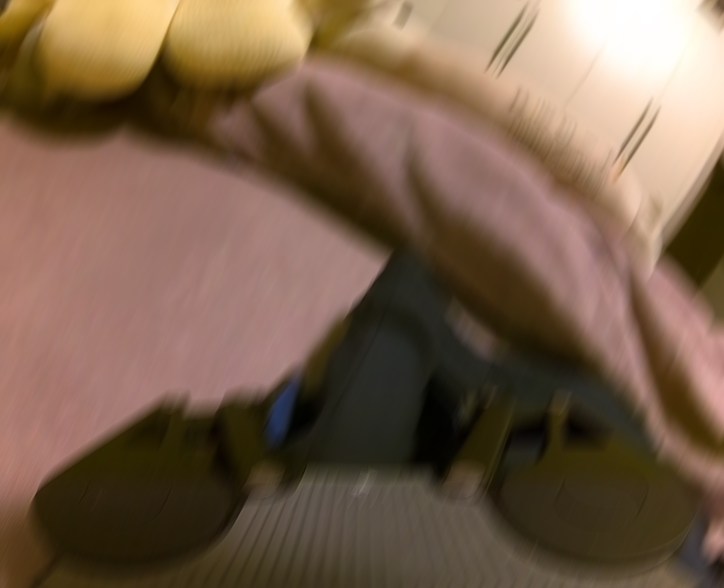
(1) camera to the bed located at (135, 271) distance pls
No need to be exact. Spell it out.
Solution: one hundred fifty-nine millimetres
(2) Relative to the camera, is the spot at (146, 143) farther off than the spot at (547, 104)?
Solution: no
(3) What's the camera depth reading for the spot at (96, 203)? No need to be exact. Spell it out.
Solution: one hundred seventy-six millimetres
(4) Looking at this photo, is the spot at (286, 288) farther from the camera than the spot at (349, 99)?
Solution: no
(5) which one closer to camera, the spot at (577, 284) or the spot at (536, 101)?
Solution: the spot at (577, 284)
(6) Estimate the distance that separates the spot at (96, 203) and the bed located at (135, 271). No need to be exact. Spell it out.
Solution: seventy-nine millimetres
